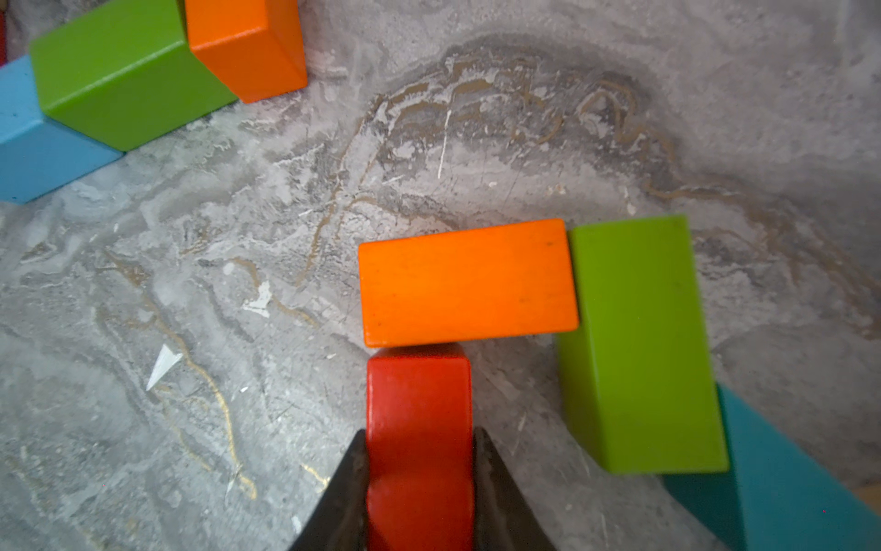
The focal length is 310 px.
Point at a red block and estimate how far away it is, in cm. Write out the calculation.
Pixel: (420, 490)
Endpoints: (367, 447), (471, 447)
Size in the image = 471 - 367 = 104 px
Actual size ≈ 2.8 cm
Distance = focal length · actual size / size in the image = 310 · 2.8 / 104 = 8.3 cm
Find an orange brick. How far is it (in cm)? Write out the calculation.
Pixel: (475, 283)
Endpoints: (362, 300), (571, 273)
Size in the image = √((571 - 362)² + (300 - 273)²) = 211 px
Actual size ≈ 5.9 cm
Distance = focal length · actual size / size in the image = 310 · 5.9 / 211 = 8.7 cm
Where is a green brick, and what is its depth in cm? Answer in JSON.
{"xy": [640, 400], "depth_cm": 7.9}
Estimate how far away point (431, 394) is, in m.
0.084
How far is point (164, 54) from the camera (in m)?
0.108
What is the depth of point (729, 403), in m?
0.077
